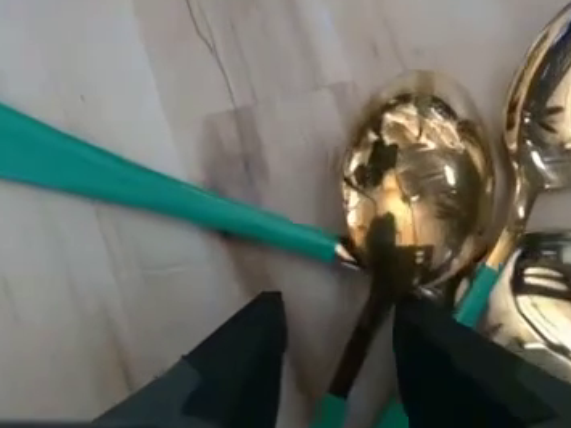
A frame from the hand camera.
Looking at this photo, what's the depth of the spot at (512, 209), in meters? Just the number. 0.111
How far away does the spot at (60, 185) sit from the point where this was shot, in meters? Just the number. 0.102
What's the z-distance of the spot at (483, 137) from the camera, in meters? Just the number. 0.109
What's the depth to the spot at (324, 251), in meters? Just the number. 0.104
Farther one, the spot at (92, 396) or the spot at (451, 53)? spot at (451, 53)
